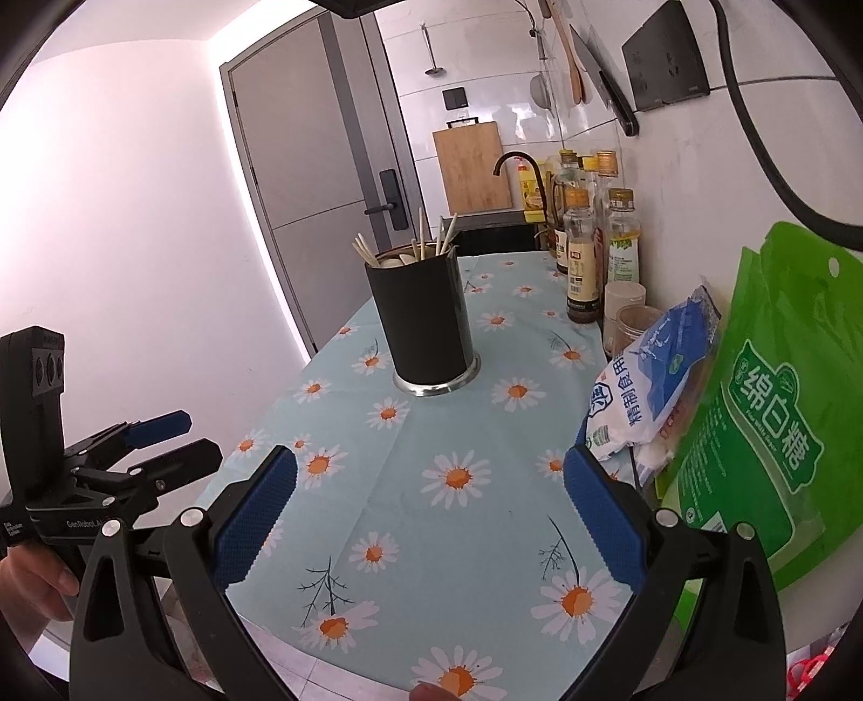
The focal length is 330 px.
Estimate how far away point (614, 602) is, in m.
0.156
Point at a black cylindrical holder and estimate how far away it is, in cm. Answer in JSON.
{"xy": [418, 297], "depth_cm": 35.1}
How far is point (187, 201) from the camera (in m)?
1.140
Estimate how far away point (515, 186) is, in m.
1.136
